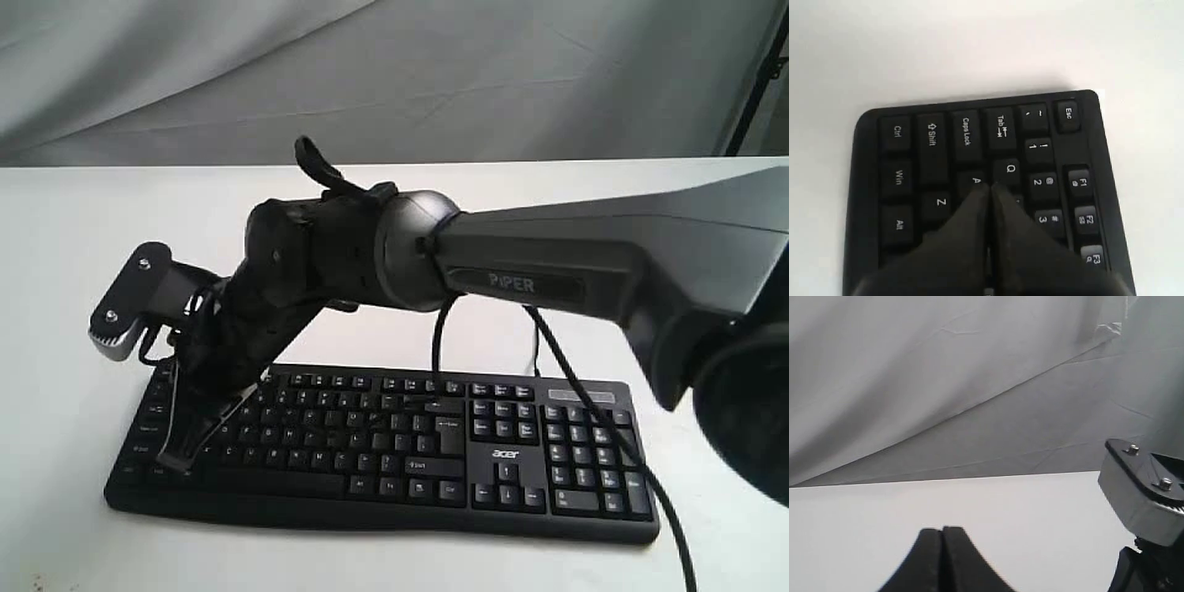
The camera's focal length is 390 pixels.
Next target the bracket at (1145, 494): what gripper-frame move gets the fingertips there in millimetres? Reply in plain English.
Head 67 mm to the right, 18 mm up and 18 mm forward.
